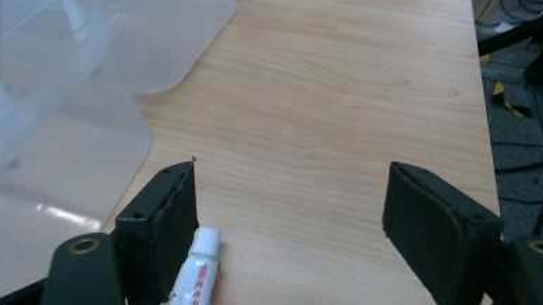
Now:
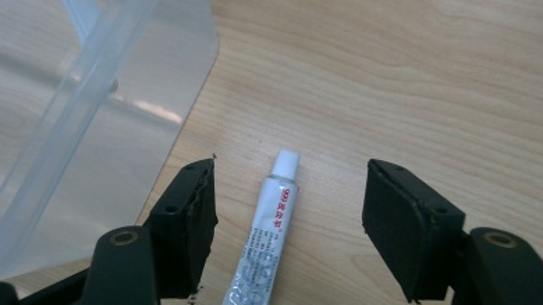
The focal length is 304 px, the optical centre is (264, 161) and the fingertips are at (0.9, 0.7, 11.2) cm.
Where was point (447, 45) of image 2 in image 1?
[351, 128]
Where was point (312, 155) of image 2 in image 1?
[237, 232]
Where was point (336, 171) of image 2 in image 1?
[261, 247]
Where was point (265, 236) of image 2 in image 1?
out of view
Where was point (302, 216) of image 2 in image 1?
[229, 297]
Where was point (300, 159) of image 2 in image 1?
[221, 235]
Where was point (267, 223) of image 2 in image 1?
out of view
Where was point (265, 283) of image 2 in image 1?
out of view
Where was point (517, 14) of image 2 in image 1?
[402, 103]
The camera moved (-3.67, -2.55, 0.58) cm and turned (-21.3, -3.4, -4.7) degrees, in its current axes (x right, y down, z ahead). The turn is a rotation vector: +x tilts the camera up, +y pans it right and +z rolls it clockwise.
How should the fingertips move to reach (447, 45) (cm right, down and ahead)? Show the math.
Match in image 1: (351, 128)
Lens distortion: small
With the camera's turn undone = (351, 128) rotated by (21.3, 3.4, 4.7) degrees = (390, 10)
Parallax in x = 390 - 447 = -57 px
Pixels from centre = 390 - 264 = 126 px
Depth = (focal length × move right - pixels from centre × move ahead) / parallax = (304 × (-3.67) - 126 × 0.58) / (-57) = (-1115.68 - 73.08) / (-57) = -1188.76 / (-57) = 20.9 cm
Right of the camera ≈ 12.8 cm
Down from the camera ≈ -8.1 cm
From the fingertips = (right, down, depth) - fingertips = (12.8, -8.1, 20.9) - (0.9, 0.7, 11.2) = (11.9, -8.8, 9.7) cm
Between the fingers? no
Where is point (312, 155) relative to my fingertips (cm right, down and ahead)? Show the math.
Match in image 1: (237, 232)
Lens distortion: small
With the camera's turn undone = (237, 232) rotated by (21.3, 3.4, 4.7) degrees = (255, 116)
Parallax in x = 255 - 312 = -57 px
Pixels from centre = 255 - 264 = -9 px
Depth = (focal length × move right - pixels from centre × move ahead) / parallax = (304 × (-3.67) - (-9) × 0.58) / (-57) = (-1115.68 - (-5.22)) / (-57) = -1110.46 / (-57) = 19.5 cm
Right of the camera = (x - centre x) × depth / focal length = (312 - 264) × 19.5 / 304 = 3.1 cm
Down from the camera = (y - centre y) × depth / focal length = (155 - 161) × 19.5 / 304 = -0.4 cm
From the fingertips = (right, down, depth) - fingertips = (3.1, -0.4, 19.5) - (0.9, 0.7, 11.2) = (2.2, -1.1, 8.3) cm
Between the fingers? no
